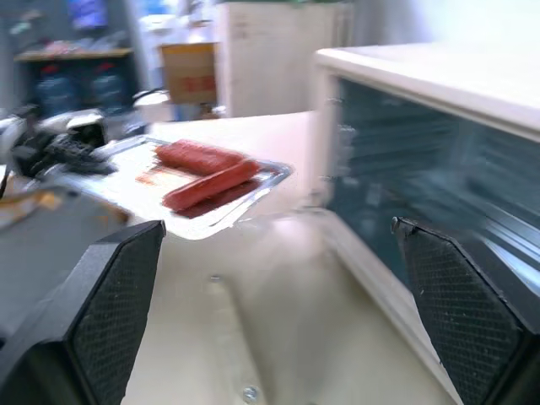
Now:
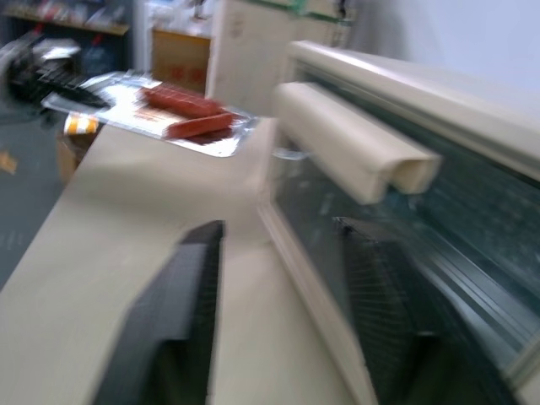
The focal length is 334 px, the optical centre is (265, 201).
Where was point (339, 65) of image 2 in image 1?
[378, 71]
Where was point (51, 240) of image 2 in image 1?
hidden
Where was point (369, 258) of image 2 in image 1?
on the gripper
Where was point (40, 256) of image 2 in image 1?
hidden
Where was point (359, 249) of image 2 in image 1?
on the gripper
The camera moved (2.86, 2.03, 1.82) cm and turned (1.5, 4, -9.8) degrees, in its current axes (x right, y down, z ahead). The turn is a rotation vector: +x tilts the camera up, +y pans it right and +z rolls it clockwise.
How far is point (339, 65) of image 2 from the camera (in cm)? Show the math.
In image 1: (378, 71)
Lens distortion: small
Corrected for the turn = (378, 71) rotated by (-1.5, -4, 9.8) degrees = (371, 102)
Shift in y = 102 - 65 = 37 px
Pixels from centre = 102 - 201 = -99 px
Depth = (focal length * move down - pixels from centre * move ahead) / shift = (334 * 2.03 - (-99) * 1.82) / 37 = (678.02 - (-180.18)) / 37 = 858.2 / 37 = 23.2 cm
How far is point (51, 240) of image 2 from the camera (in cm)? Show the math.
In image 1: hidden, so can't triangulate
Estimated depth ≈ 31.6 cm
